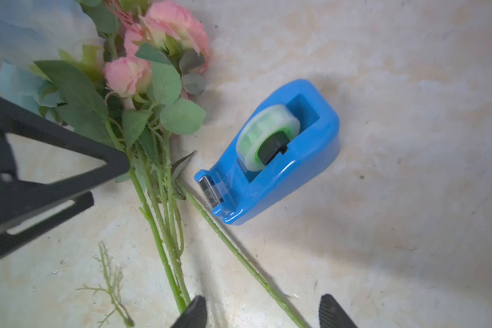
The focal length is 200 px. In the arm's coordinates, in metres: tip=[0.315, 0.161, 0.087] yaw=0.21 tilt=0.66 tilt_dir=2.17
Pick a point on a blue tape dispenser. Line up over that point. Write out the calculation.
Blue tape dispenser: at (284, 147)
Where the gripper would land: (290, 258)
Error right in the picture ≈ 0.004 m
Error up in the picture ≈ 0.077 m
Picture right, in the arm's axes = (cos(yaw), sin(yaw)) = (cos(0.21), sin(0.21)) = (0.978, 0.208)
Picture up, in the arm's axes = (-sin(yaw), cos(yaw)) = (-0.208, 0.978)
Move = error right × picture right + error up × picture up = 0.004 × (0.978, 0.208) + 0.077 × (-0.208, 0.978) = (-0.012, 0.076) m
Target = tip + move = (0.315, 0.161) + (-0.012, 0.076) = (0.303, 0.237) m
Length of the move = √((-0.012)² + 0.076²) = 0.077 m
Lined up to begin with (within 0.02 m)? 0.077 ≥ 0.02, so no
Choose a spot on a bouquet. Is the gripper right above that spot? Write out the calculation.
Bouquet: at (102, 65)
Where the gripper would land: (290, 258)
Error right in the picture ≈ -0.155 m
Error up in the picture ≈ 0.155 m
Picture right, in the arm's axes = (cos(yaw), sin(yaw)) = (cos(0.21), sin(0.21)) = (0.978, 0.208)
Picture up, in the arm's axes = (-sin(yaw), cos(yaw)) = (-0.208, 0.978)
Move = error right × picture right + error up × picture up = -0.155 × (0.978, 0.208) + 0.155 × (-0.208, 0.978) = (-0.184, 0.119) m
Target = tip + move = (0.315, 0.161) + (-0.184, 0.119) = (0.131, 0.280) m
Length of the move = √((-0.184)² + 0.119²) = 0.219 m
Lined up (within 0.02 m)? 0.219 ≥ 0.02, so no
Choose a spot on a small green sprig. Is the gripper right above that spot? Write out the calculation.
Small green sprig: at (112, 272)
Where the gripper would land: (290, 258)
Error right in the picture ≈ -0.198 m
Error up in the picture ≈ -0.027 m
Picture right, in the arm's axes = (cos(yaw), sin(yaw)) = (cos(0.21), sin(0.21)) = (0.978, 0.208)
Picture up, in the arm's axes = (-sin(yaw), cos(yaw)) = (-0.208, 0.978)
Move = error right × picture right + error up × picture up = -0.198 × (0.978, 0.208) + (-0.027) × (-0.208, 0.978) = (-0.188, -0.068) m
Target = tip + move = (0.315, 0.161) + (-0.188, -0.068) = (0.127, 0.093) m
Length of the move = √((-0.188)² + (-0.068)²) = 0.200 m
Lined up (within 0.02 m)? 0.200 ≥ 0.02, so no
